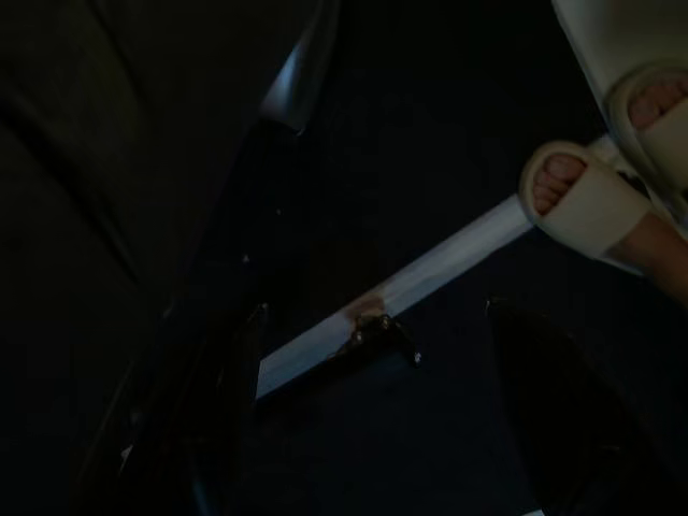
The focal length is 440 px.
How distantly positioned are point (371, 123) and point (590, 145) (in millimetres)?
276

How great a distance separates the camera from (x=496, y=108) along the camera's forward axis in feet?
1.719

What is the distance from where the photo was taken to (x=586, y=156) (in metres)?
0.528

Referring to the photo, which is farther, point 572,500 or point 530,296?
point 530,296

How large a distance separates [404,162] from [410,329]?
0.236 m

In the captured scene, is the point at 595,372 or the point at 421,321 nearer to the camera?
the point at 595,372

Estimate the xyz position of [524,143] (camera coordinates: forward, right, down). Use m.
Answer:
(0.539, 0.222, -0.136)

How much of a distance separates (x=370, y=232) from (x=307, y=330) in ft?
0.559

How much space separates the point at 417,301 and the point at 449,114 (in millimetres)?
250

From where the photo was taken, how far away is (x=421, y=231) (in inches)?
22.46

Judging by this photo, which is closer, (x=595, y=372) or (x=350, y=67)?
(x=595, y=372)

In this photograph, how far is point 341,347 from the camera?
1.941 feet

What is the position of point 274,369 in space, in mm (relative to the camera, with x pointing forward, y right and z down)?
(653, -105, 174)

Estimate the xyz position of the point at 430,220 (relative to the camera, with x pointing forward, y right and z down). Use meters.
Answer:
(0.566, 0.111, -0.042)

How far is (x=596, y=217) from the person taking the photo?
528 mm

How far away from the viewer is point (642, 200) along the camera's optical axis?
531 millimetres

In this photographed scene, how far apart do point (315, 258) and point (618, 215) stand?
0.378 m

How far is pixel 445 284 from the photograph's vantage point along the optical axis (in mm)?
597

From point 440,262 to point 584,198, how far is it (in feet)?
0.622

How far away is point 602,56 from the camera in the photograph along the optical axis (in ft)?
1.680

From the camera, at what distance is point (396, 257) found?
1.910 feet
